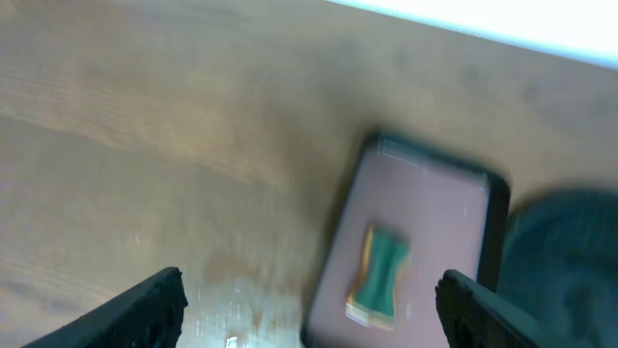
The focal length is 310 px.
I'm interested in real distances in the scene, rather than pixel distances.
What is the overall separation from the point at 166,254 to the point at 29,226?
6.69 inches

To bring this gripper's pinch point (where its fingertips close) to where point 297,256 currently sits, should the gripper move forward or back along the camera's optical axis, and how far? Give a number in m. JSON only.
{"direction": "forward", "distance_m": 0.277}

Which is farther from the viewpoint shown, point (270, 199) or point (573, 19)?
point (573, 19)

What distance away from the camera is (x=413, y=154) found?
1.373 ft

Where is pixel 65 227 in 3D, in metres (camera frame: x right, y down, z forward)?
(-0.296, 0.063, 0.372)

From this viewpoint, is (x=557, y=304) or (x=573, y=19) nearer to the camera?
(x=557, y=304)

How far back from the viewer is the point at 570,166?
1.396ft

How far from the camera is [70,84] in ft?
1.444

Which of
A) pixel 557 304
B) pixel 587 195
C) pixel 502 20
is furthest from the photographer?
pixel 502 20

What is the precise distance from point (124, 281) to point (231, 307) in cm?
12.7

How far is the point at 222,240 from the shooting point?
0.376 meters

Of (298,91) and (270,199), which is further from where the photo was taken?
(298,91)

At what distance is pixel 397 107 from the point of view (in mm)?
445

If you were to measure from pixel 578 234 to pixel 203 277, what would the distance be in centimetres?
46.3

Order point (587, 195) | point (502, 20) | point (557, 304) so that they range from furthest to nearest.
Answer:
point (502, 20) → point (587, 195) → point (557, 304)

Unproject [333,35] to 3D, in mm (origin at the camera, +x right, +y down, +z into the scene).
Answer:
(34, -216, 484)

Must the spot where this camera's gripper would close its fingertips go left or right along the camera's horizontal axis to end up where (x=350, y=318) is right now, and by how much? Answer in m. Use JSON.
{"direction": "right", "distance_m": 0.044}

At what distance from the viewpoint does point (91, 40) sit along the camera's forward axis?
46.6cm

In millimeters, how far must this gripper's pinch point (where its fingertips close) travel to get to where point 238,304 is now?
292

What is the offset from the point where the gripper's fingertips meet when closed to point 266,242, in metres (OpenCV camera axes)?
(-0.053, 0.047, 0.282)

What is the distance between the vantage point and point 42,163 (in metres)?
0.399

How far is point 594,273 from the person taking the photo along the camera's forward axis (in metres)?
0.374

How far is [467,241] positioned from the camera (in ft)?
1.260

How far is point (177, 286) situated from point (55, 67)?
521 mm

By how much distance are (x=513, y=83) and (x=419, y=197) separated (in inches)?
9.62

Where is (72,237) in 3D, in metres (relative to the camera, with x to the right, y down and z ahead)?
(-0.284, 0.074, 0.369)

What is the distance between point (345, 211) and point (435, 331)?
0.548ft
